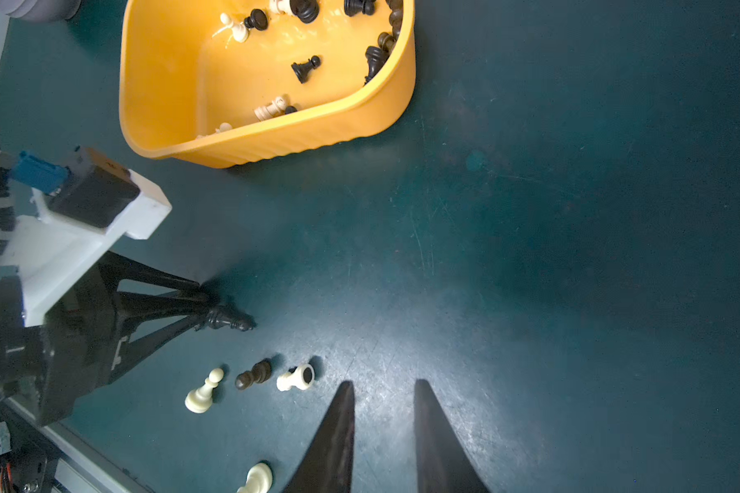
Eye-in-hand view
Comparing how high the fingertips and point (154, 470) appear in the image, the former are higher.
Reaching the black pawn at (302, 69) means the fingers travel 6.6 centimetres left, 10.6 centimetres up and 21.5 centimetres forward.
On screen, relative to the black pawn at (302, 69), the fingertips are lower.
